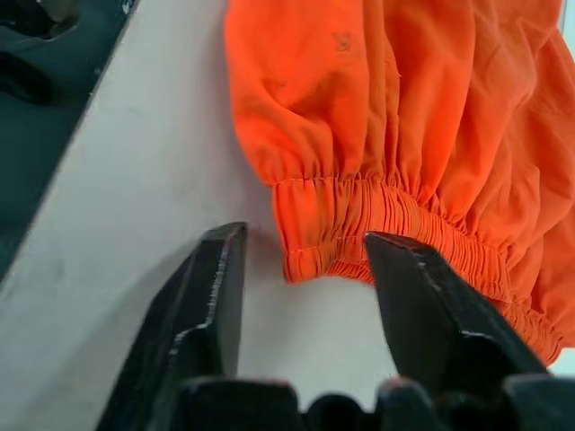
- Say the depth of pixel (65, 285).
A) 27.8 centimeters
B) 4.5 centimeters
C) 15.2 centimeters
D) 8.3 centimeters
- D
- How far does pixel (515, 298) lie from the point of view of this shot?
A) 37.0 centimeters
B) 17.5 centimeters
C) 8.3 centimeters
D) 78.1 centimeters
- B
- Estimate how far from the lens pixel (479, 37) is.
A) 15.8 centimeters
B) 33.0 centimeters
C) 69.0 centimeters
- A
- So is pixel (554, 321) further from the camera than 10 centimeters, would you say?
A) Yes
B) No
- A
